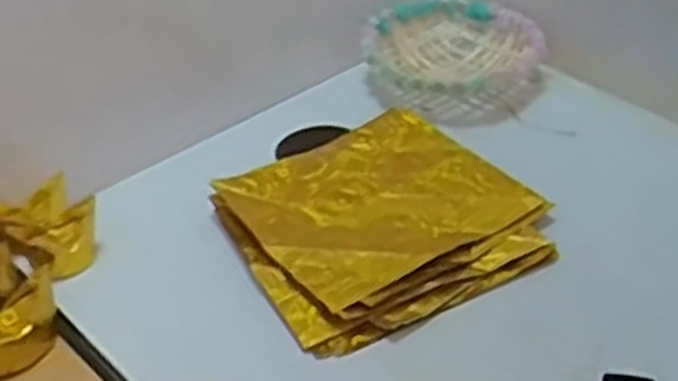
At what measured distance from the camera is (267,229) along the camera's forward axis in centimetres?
55.3

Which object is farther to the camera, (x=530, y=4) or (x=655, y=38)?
(x=530, y=4)

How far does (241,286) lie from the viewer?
1.778 feet

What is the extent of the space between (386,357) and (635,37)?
246mm

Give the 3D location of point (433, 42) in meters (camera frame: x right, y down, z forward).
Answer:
(0.071, -0.110, 0.726)

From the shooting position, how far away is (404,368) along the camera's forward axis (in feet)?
1.612

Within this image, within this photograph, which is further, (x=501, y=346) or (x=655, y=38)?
(x=655, y=38)

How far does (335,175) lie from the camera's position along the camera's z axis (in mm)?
592

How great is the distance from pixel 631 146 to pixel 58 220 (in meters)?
0.353

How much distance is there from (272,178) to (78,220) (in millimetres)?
118

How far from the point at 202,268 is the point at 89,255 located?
0.212 feet

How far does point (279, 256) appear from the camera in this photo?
53.4 centimetres

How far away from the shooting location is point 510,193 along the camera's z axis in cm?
56.4

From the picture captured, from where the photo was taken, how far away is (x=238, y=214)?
56.4 centimetres

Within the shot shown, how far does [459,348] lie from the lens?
1.626 ft

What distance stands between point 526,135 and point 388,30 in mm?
143

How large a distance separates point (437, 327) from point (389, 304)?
28 millimetres

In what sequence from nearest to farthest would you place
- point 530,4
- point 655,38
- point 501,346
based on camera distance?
point 501,346
point 655,38
point 530,4

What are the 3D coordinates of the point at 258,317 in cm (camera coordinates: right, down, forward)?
(-4.3, 6.9, 52.4)

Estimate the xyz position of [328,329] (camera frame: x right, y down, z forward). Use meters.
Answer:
(-0.005, 0.072, 0.501)

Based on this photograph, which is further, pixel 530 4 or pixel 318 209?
pixel 530 4

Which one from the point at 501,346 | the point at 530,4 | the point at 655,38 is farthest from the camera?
the point at 530,4

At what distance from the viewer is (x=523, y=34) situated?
2.286 ft
